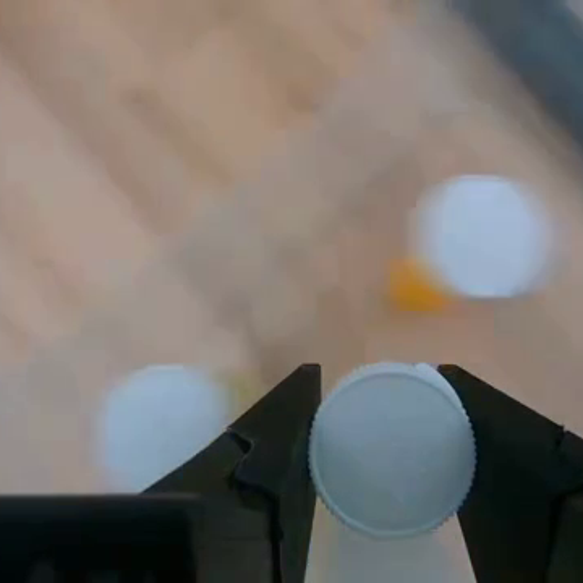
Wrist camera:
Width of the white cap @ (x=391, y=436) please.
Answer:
2.2 centimeters
